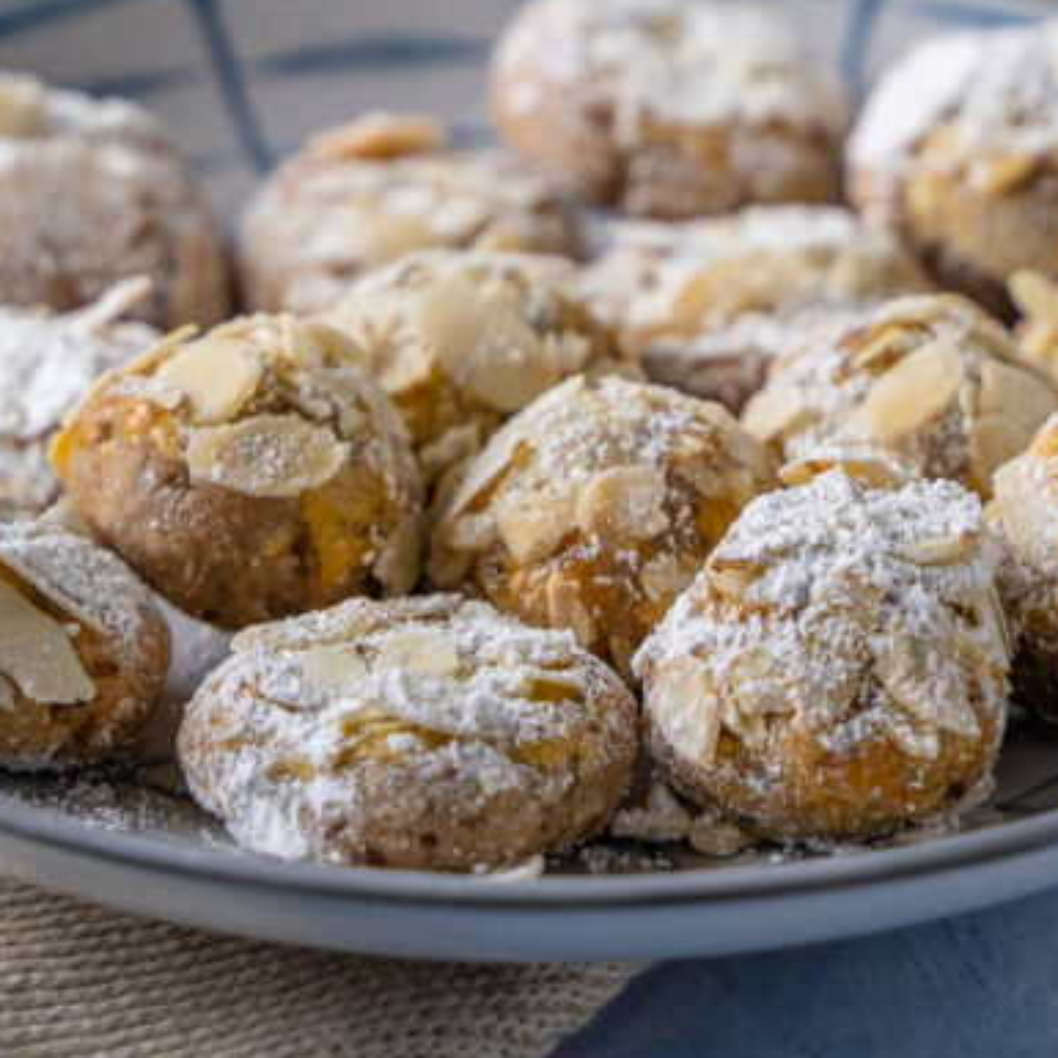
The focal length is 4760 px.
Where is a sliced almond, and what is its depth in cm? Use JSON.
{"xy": [1, 641], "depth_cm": 43.9}
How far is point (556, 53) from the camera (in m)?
0.549
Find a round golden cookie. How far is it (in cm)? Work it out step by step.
Pixel: (410, 735)
Edge pixels: (179, 735), (630, 743)
Apparent span = √((630 − 179)² + (743 − 735)²) = 451 px
Physical span ≈ 4.1 cm
Distance = focal length × physical span ÷ apparent span = 4760 × 4.1 ÷ 451 = 43.3 cm
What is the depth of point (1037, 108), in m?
0.528
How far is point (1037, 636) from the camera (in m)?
0.455
